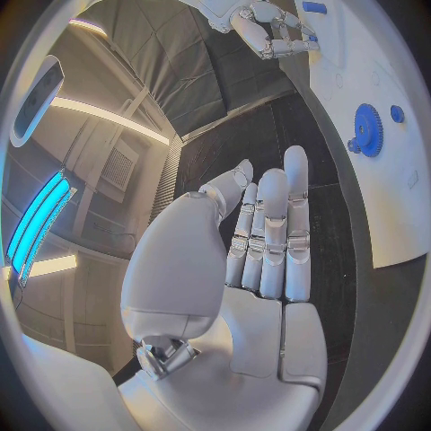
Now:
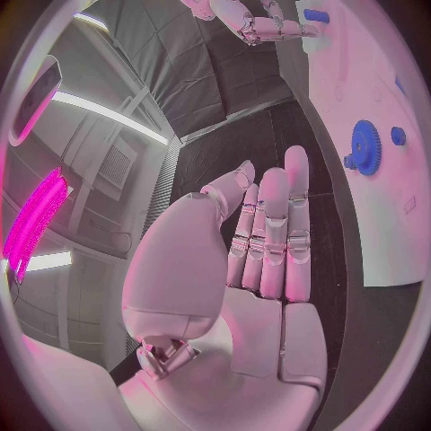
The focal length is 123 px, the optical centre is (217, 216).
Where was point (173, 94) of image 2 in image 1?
[173, 93]
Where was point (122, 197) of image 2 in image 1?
[125, 199]
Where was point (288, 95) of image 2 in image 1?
[289, 88]
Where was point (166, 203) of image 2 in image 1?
[169, 202]
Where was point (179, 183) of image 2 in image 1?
[181, 182]
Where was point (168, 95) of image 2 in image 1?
[168, 95]
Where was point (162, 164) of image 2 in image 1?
[164, 164]
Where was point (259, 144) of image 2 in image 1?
[261, 138]
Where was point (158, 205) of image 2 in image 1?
[161, 205]
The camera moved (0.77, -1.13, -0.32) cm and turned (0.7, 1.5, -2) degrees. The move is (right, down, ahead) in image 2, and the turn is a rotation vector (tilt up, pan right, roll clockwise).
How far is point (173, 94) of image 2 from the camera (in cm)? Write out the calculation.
In image 1: (173, 93)
Lens distortion: too large to triangulate
Depth ≈ 86.2 cm
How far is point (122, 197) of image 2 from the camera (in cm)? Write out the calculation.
In image 1: (125, 199)
Lens distortion: too large to triangulate
Depth ≈ 143.8 cm
